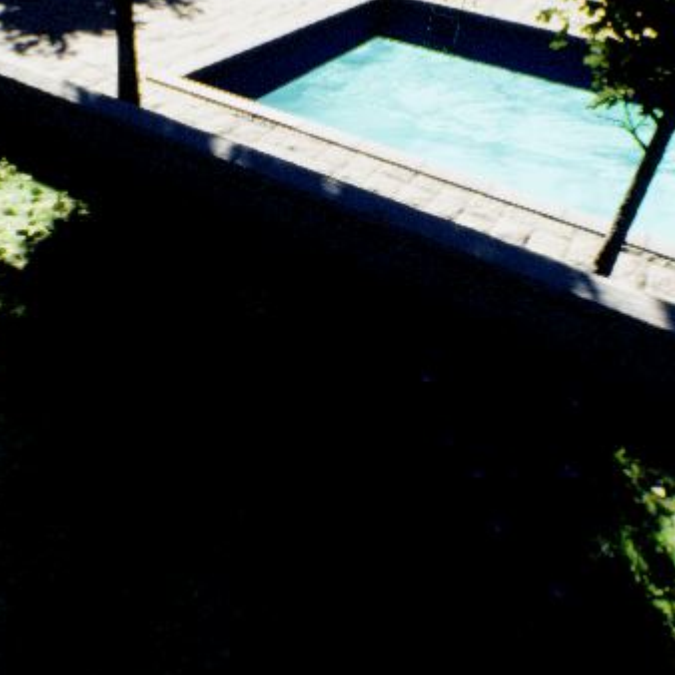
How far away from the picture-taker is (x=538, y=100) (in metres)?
13.7

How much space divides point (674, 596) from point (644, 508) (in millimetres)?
536

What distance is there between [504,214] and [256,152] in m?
2.91

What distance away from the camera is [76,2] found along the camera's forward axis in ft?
35.2

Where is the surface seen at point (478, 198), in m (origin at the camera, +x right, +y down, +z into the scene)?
(1.57, -1.61, 7.12)

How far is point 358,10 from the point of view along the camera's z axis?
507 inches

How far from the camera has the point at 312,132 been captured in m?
7.74

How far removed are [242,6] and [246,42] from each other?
7.78 feet

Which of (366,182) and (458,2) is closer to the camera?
(366,182)

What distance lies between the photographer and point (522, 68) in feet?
44.1

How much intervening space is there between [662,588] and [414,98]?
13.1 m

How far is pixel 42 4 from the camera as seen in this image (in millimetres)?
10437

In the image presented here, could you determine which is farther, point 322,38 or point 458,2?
point 458,2

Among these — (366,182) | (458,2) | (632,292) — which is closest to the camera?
(632,292)

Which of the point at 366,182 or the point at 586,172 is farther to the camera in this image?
the point at 586,172

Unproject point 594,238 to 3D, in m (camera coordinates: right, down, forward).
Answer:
(2.67, -1.10, 6.80)

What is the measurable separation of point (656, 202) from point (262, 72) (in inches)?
300

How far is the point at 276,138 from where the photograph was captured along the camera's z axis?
761 centimetres

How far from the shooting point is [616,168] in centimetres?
1301

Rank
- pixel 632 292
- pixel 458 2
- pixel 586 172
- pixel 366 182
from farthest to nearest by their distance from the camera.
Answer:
pixel 458 2 → pixel 586 172 → pixel 366 182 → pixel 632 292

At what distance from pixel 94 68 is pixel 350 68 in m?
6.88

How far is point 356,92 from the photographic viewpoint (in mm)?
14680

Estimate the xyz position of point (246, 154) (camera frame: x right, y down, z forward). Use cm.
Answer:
(-82, -167, 552)
